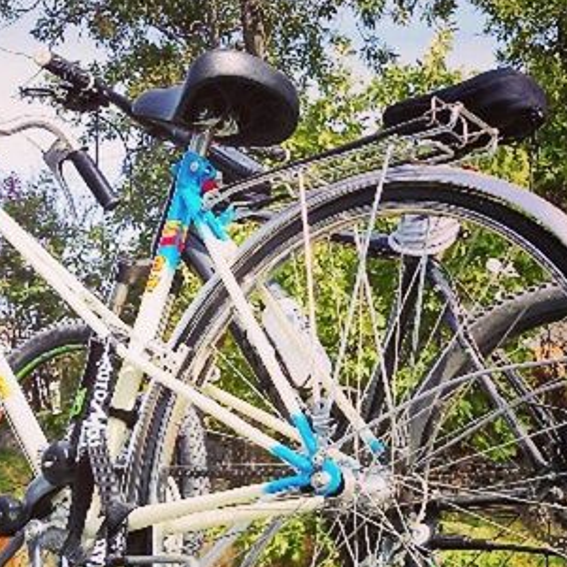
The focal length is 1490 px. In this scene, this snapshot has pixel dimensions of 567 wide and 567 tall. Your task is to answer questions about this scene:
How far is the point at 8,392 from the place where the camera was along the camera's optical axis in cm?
229

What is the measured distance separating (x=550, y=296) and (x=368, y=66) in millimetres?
1582

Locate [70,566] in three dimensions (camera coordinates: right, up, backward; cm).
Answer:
(-30, -40, -207)

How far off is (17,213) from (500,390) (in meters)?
0.96

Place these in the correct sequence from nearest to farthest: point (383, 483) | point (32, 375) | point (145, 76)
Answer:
point (383, 483) < point (32, 375) < point (145, 76)

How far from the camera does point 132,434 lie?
2135mm

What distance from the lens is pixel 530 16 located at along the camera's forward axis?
11.2 feet

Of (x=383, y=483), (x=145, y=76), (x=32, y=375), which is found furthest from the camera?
(x=145, y=76)

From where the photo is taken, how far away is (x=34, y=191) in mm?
2739

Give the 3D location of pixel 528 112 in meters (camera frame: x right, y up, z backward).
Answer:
(0.30, 0.21, -1.87)

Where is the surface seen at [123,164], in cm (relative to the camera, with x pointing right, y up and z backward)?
(-32, 24, -297)

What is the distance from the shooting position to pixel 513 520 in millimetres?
2027

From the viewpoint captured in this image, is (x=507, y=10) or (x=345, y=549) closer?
(x=345, y=549)

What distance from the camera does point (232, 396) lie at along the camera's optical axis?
6.93 feet

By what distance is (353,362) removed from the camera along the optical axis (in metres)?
2.44

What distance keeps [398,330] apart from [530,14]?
1.47m

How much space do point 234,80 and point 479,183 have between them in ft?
1.42

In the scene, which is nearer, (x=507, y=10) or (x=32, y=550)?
(x=32, y=550)

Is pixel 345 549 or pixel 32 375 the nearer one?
pixel 345 549

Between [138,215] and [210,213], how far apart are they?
32.7 inches

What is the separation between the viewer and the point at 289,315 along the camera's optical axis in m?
2.08

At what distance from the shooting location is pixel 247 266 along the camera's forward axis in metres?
2.02

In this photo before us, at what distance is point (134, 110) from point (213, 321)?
37 centimetres
